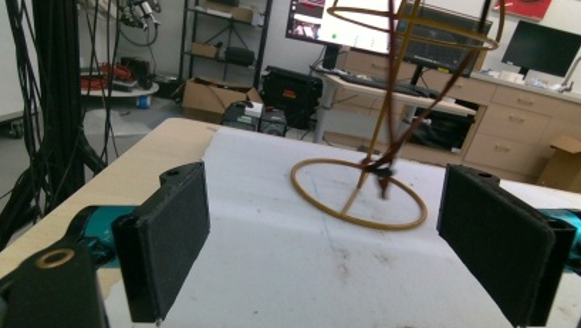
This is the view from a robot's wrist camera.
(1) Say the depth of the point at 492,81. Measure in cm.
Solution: around 265.5 cm
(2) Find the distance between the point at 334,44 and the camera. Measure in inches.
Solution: around 68.7 in
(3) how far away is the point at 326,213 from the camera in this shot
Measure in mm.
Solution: around 302 mm
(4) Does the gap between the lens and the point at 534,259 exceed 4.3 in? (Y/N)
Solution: N
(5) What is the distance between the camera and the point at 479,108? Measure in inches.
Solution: around 108.7 in
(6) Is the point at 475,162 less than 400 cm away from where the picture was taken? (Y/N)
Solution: Y
